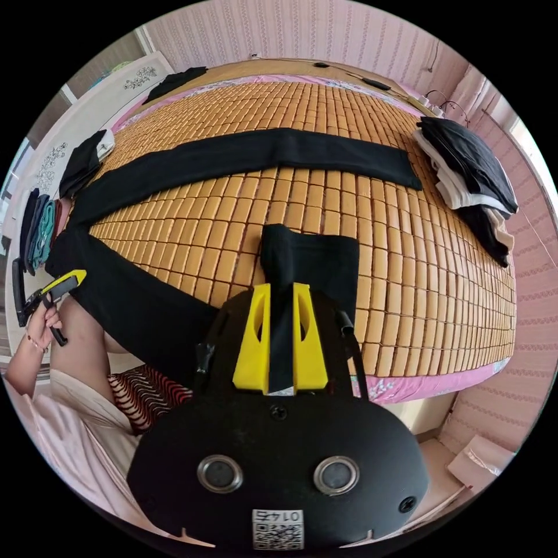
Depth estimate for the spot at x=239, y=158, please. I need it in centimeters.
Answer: around 22.9 cm
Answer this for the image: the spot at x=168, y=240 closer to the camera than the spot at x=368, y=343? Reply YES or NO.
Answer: NO
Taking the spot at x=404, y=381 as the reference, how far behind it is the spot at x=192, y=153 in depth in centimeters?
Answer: around 7.4 cm
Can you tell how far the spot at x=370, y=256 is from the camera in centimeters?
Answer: around 19.6 cm
